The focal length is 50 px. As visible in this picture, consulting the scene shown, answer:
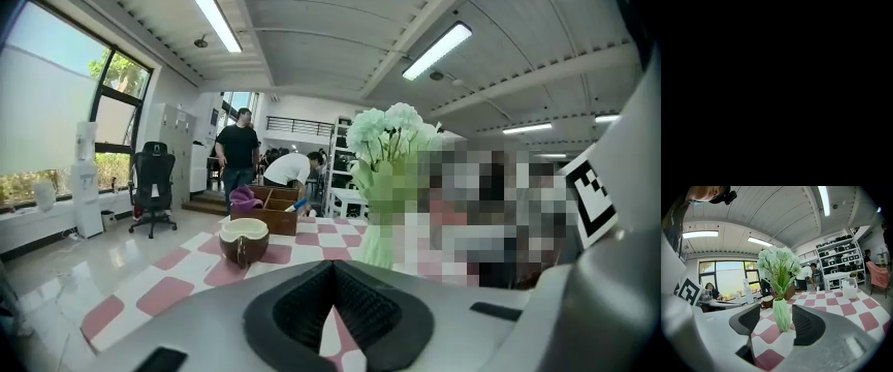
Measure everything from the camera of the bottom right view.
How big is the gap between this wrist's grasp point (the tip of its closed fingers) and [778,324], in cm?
10.8

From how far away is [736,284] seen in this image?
2658mm

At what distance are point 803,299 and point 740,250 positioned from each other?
133.27 inches

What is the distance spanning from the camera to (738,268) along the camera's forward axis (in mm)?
2876

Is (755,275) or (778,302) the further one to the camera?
(755,275)

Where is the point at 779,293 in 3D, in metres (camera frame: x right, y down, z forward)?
(0.011, 0.046, 0.157)

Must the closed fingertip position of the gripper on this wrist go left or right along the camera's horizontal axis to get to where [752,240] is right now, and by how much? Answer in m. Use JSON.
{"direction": "left", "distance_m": 0.809}

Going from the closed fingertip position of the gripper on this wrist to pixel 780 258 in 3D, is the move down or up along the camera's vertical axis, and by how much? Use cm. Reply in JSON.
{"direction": "up", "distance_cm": 10.2}

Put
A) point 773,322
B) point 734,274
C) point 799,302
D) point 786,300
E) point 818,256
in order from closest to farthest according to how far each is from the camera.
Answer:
point 773,322 → point 799,302 → point 786,300 → point 818,256 → point 734,274

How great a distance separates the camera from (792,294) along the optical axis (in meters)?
0.482

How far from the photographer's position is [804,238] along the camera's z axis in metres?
2.435

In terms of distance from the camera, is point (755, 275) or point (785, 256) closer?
point (785, 256)

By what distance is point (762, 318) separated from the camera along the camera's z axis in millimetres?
250

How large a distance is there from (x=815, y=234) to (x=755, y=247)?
3.258 meters

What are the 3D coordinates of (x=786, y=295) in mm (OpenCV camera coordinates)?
(81, 141, 428)

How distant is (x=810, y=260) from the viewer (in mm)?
6045

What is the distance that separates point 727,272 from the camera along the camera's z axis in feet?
7.786

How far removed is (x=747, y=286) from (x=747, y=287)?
9.1cm

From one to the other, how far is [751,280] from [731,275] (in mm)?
1269

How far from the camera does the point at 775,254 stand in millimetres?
130

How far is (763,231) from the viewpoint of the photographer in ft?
5.474

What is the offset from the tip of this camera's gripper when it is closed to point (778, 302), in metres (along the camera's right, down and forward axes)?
(0.015, 0.020, 0.046)

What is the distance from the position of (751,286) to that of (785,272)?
3.542m

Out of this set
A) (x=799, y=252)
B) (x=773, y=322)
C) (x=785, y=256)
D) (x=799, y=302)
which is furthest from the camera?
(x=799, y=252)

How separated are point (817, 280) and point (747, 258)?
4.577m

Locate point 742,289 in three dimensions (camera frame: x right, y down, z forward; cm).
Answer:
(-193.1, 69.0, 284.0)
